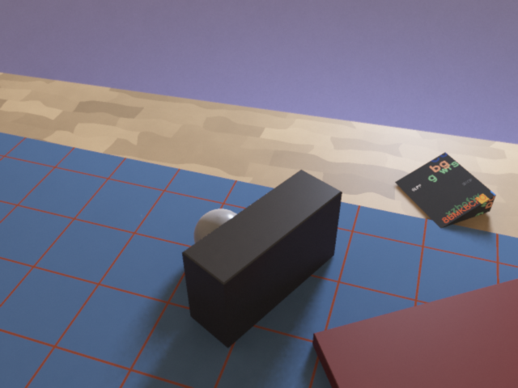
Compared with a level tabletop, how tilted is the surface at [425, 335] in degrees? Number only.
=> 0
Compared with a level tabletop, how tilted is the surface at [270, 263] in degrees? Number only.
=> 90
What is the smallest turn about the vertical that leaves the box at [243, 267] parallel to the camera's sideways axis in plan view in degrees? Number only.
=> 47
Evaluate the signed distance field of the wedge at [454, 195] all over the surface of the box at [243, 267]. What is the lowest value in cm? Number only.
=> 9.3
